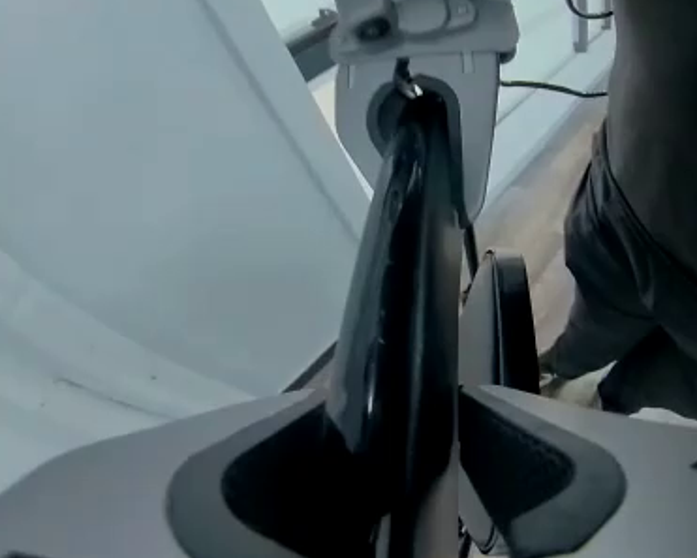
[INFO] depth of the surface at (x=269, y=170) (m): 0.690
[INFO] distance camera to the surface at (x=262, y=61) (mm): 528
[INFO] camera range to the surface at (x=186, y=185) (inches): 23.7
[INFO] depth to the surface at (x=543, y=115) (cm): 119.4
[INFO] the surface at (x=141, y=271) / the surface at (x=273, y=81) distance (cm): 54.3
